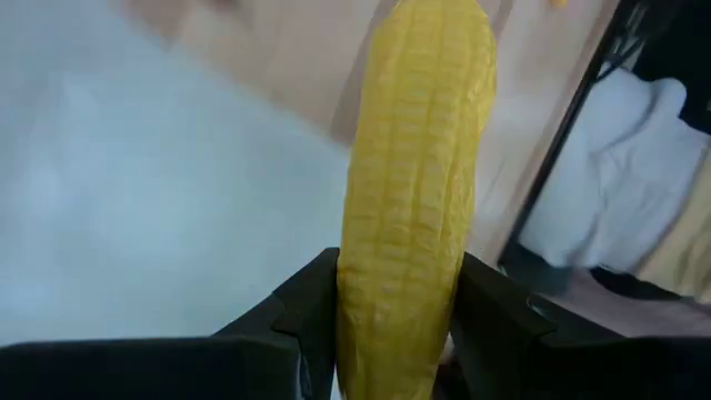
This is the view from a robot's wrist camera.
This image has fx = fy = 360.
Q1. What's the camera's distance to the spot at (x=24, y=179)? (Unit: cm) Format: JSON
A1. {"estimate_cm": 15.3}

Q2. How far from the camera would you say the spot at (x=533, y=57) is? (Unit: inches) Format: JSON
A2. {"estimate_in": 12.4}

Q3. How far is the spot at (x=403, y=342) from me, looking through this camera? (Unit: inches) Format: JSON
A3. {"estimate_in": 3.1}

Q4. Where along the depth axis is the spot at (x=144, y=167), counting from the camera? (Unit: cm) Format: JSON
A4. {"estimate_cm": 17.6}

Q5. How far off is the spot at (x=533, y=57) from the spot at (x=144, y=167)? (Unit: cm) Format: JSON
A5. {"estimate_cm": 31.4}

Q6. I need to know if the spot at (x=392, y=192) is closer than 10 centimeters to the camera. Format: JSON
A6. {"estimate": true}

